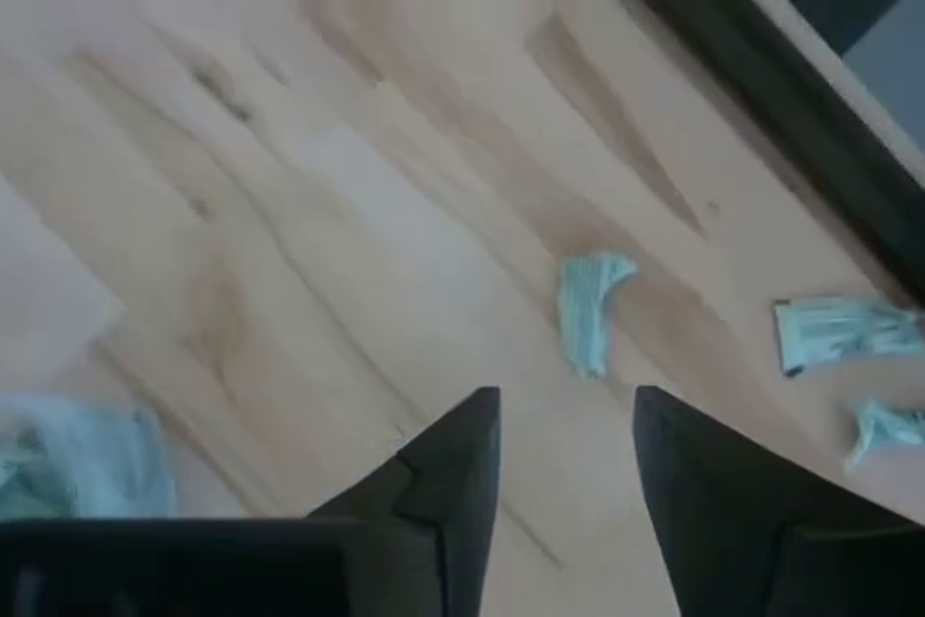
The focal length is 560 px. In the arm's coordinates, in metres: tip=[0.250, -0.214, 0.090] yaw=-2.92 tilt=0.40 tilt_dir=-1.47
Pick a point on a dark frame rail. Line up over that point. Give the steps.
Dark frame rail: at (823, 127)
Where the gripper would land: (529, 369)
Error right in the image ≈ 0.110 m
Error up in the image ≈ 0.091 m
Image right, in the arm's axes = (cos(yaw), sin(yaw)) = (cos(-2.92), sin(-2.92)) = (-0.976, -0.220)
Image up, in the arm's axes = (-sin(yaw), cos(yaw)) = (0.220, -0.976)
Move = error right × image right + error up × image up = 0.110 × (-0.976, -0.220) + 0.091 × (0.220, -0.976) = (-0.087, -0.113) m
Target = tip + move = (0.250, -0.214) + (-0.087, -0.113) = (0.163, -0.327) m
Length of the move = √((-0.087)² + (-0.113)²) = 0.143 m
Already lined up (within 0.02 m)? 0.143 ≥ 0.02, so no
